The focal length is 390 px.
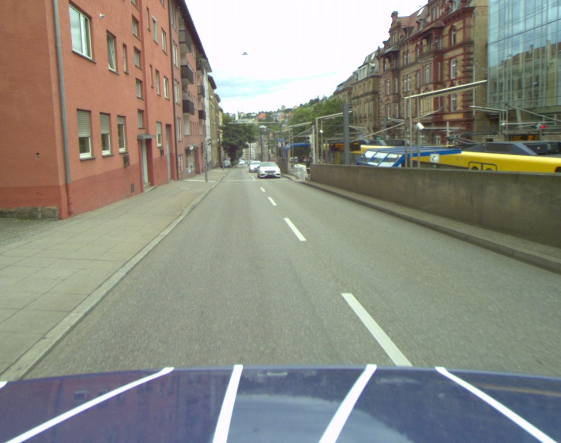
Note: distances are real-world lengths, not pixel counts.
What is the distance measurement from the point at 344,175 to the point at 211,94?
5229 centimetres

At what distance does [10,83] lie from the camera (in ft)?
26.6

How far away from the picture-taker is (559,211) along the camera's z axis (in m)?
5.87

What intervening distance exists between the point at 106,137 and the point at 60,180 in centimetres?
410

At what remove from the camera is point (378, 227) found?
978cm

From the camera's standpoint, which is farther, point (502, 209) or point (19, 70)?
point (19, 70)

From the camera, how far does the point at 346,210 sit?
12790mm

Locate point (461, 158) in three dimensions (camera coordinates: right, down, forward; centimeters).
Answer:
(611, -224, 1418)

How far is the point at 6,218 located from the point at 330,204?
1010 cm

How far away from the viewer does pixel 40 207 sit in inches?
348

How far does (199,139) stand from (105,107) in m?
30.6

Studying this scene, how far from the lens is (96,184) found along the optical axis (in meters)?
11.3

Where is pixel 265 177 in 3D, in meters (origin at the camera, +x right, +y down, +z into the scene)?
(-1.59, -4.08, 35.59)

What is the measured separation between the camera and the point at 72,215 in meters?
9.41

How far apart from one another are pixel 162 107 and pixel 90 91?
35.6 ft

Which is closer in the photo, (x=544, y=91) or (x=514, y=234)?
(x=514, y=234)

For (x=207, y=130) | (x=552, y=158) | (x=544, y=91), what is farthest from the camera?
(x=207, y=130)

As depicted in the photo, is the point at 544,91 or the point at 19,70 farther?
the point at 544,91

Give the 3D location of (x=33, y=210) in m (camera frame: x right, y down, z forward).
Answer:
(-5.91, -0.24, 8.81)

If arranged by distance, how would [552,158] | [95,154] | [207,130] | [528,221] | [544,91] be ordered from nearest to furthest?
[528,221] < [95,154] < [552,158] < [544,91] < [207,130]

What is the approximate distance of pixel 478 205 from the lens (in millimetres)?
7796

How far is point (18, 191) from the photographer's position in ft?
28.6

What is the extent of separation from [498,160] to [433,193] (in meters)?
4.26
